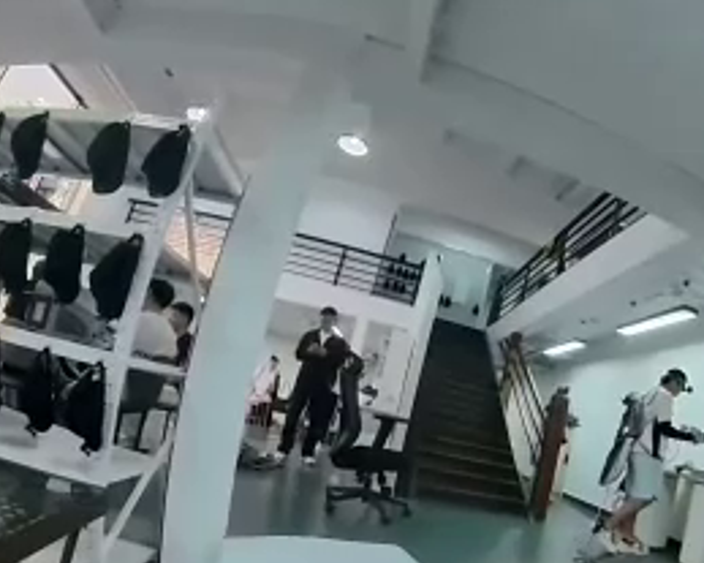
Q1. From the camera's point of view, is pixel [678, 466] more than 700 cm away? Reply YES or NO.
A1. NO

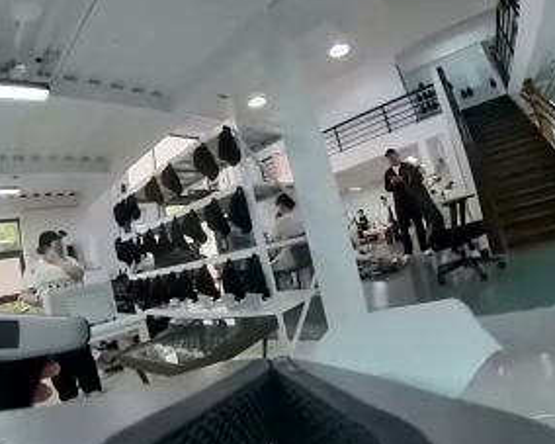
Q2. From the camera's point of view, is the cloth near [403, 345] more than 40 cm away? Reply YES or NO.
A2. YES

